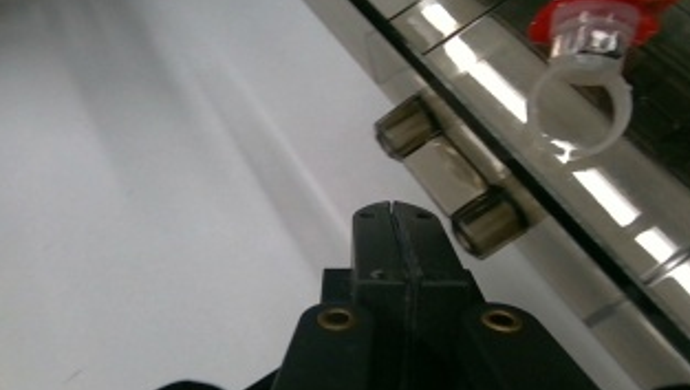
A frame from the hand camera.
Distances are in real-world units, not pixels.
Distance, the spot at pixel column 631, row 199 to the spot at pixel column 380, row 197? I'd say 8.6 cm.
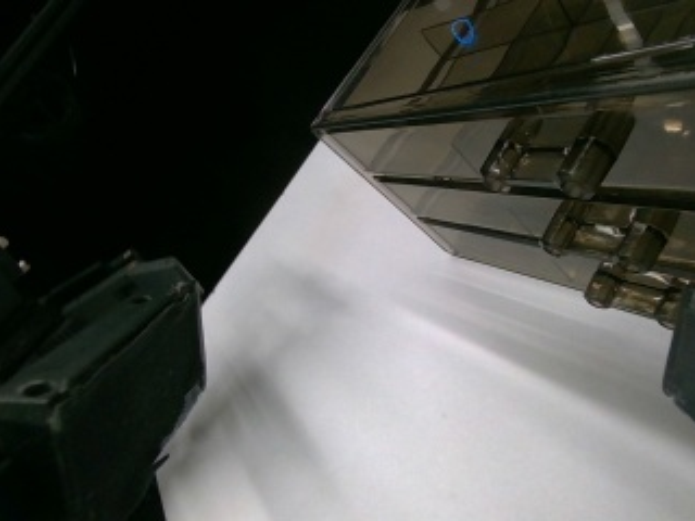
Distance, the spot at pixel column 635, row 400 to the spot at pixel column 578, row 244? I'd say 5.9 cm.
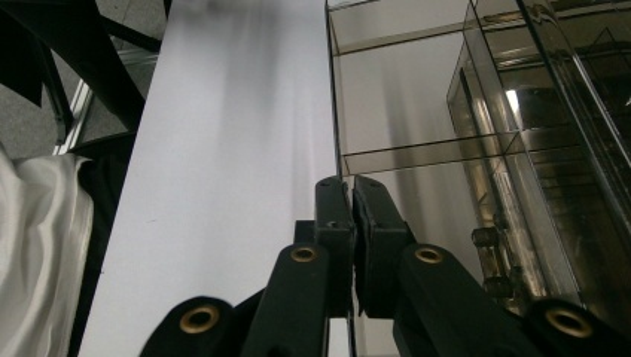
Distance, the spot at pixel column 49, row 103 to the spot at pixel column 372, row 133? I'd say 155.3 cm.
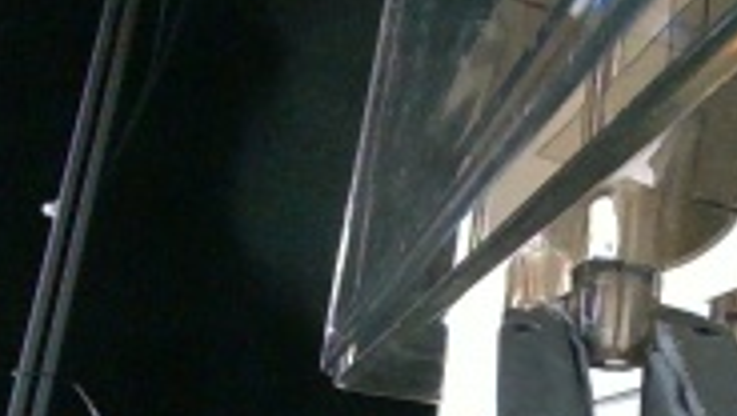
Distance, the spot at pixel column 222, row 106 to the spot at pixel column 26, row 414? I'd say 49.1 cm.
